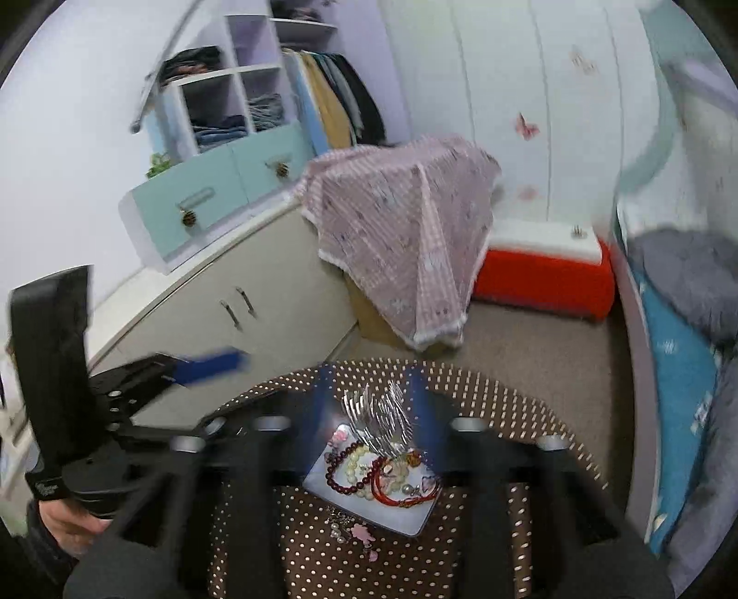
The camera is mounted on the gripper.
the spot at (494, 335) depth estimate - 124.3 centimetres
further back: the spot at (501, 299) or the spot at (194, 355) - The spot at (501, 299)
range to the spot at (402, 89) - 119.7 centimetres
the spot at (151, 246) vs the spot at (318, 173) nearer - The spot at (151, 246)
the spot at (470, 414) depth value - 28.2 centimetres
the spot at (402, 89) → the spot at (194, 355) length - 153.2 centimetres
